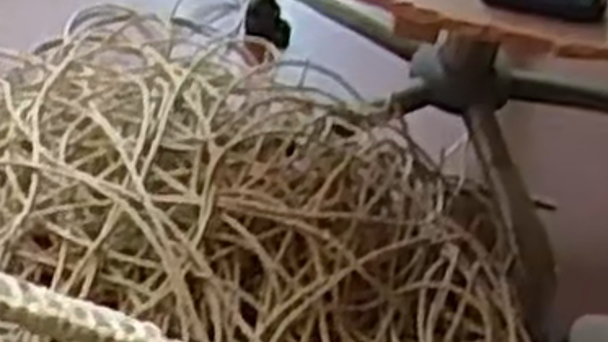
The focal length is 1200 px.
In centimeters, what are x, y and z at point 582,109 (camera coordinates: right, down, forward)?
(26.8, -5.9, 117.4)

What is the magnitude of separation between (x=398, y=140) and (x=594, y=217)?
0.791 feet

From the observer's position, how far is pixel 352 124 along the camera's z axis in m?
1.01

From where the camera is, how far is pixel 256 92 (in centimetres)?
102.0

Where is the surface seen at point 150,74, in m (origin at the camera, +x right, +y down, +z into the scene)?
(-0.135, -0.085, 1.057)

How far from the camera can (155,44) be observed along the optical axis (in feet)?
4.03

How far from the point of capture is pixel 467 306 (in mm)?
947

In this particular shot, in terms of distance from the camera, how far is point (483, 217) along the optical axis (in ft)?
3.59

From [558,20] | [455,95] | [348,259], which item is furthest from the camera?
[455,95]

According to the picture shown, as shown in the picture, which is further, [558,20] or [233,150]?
[233,150]

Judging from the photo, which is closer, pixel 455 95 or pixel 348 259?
pixel 348 259

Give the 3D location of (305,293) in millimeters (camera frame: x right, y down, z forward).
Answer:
(1, 94, 919)

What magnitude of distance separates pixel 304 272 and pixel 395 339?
8.8cm

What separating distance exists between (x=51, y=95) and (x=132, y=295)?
230 mm

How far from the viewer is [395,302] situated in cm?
95.3

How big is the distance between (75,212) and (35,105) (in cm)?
14.0

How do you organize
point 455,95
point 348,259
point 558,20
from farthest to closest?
point 455,95, point 348,259, point 558,20

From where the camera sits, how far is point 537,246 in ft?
3.24

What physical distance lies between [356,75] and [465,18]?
1.589 feet

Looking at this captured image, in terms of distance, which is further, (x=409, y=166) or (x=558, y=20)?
(x=409, y=166)

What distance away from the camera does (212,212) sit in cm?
95.0

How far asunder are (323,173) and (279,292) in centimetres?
11.2

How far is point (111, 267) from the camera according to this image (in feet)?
3.06
